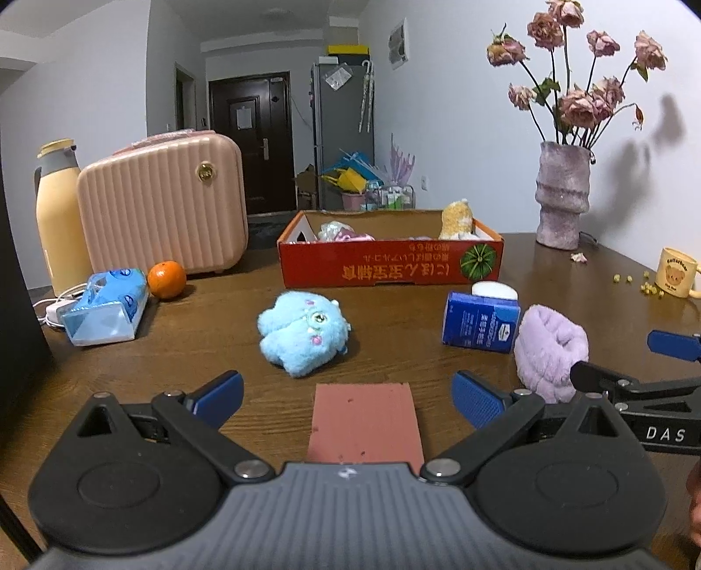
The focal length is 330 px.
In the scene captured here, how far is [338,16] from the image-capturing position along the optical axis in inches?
108.32

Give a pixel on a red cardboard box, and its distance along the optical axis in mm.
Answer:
(389, 265), 462 mm

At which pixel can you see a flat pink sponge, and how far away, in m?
(363, 421), 0.208 m

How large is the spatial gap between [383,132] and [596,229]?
2.314 m

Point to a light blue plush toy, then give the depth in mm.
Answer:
[304, 333], 304 mm

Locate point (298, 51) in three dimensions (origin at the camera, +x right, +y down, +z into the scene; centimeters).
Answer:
(-72.4, -348.3, 375.8)

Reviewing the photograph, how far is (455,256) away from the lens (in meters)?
0.453

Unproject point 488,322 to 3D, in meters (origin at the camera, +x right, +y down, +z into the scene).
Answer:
(0.139, 0.030, 0.304)

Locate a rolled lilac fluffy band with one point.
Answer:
(549,350)

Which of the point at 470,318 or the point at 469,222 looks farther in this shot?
the point at 469,222

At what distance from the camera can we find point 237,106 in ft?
13.108

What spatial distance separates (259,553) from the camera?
3.7 centimetres

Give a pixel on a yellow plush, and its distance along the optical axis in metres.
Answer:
[457, 219], 0.534 metres

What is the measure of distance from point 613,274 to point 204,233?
775 mm

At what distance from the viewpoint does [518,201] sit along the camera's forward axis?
1.093 m

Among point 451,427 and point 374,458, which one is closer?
point 374,458

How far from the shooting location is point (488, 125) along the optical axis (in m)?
1.180

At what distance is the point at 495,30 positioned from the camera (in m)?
0.906

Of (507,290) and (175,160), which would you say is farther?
(175,160)

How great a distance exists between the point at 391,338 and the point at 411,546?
12.55 inches

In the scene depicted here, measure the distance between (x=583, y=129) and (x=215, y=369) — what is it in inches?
35.35

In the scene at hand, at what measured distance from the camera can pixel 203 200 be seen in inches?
18.70

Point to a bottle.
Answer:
(59,221)
